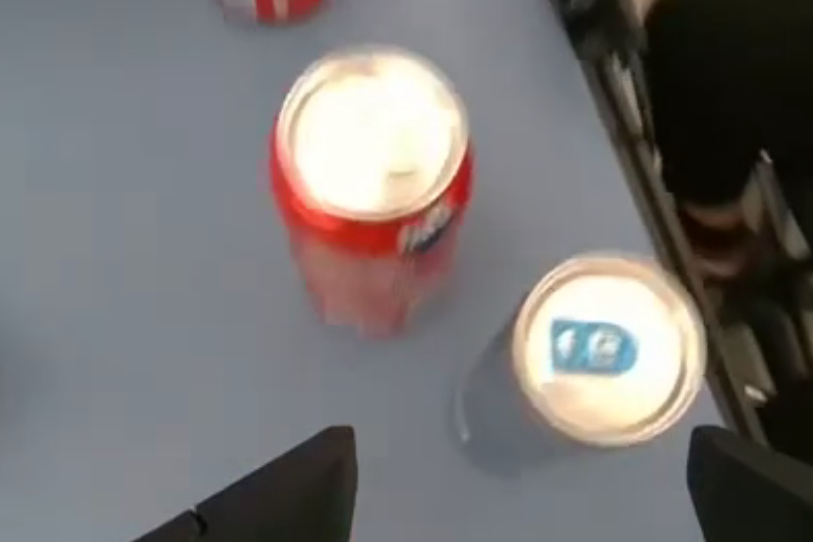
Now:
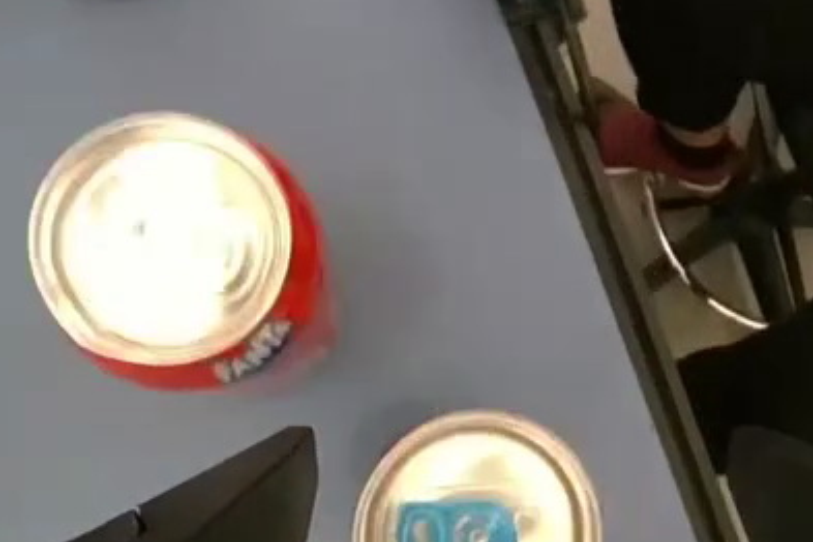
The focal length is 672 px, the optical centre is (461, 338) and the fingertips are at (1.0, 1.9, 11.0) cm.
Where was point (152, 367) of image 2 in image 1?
[349, 221]
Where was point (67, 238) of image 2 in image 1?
[304, 114]
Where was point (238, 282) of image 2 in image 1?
[417, 169]
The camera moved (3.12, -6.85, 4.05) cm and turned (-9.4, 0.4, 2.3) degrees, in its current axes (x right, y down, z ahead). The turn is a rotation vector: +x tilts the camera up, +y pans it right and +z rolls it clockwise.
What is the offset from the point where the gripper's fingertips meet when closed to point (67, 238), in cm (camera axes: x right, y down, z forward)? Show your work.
Same point in image 1: (304, 114)
Lens distortion: small
With the camera's turn undone = (304, 114) rotated by (9.4, -0.4, -2.3) degrees = (276, -10)
Shift in y = -10 − 238 = -248 px
Pixels from centre = -10 − 338 = -348 px
Depth = (focal length × move down − pixels from centre × move ahead) ÷ shift = (672 × (-6.85) − (-348) × 4.05) ÷ (-248) = (-4603.2 − (-1409.4)) ÷ (-248) = -3193.8 ÷ (-248) = 12.9 cm
Right of the camera = (x − centre x) × depth ÷ focal length = (67 − 461) × 12.9 ÷ 672 = -7.6 cm
Down from the camera = (y − centre y) × depth ÷ focal length = (238 − 338) × 12.9 ÷ 672 = -1.9 cm
Offset = (right, down, depth) − fingertips = (-7.6, -1.9, 12.9) − (1.0, 1.9, 11.0) = (-8.6, -3.8, 1.9) cm
Between the fingers? no
